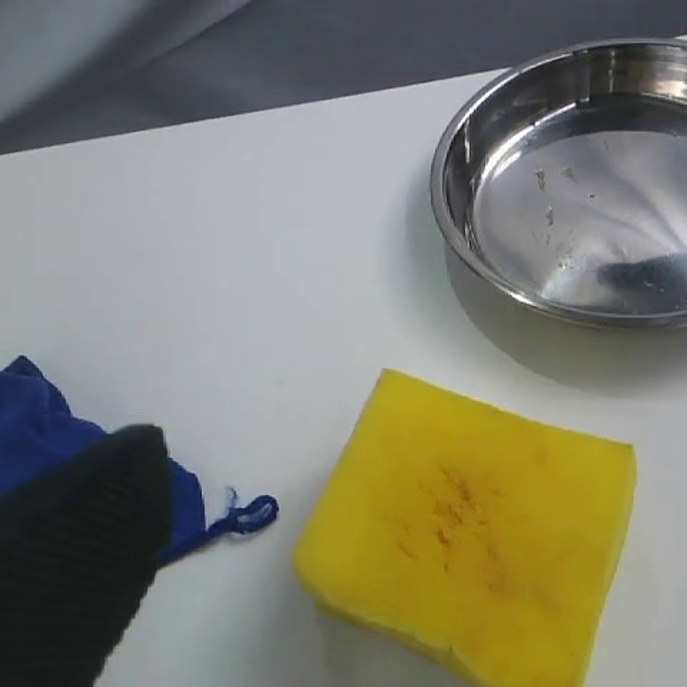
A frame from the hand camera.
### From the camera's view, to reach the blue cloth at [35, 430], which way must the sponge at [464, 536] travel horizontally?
Left

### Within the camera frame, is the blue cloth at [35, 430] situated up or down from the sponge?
Up

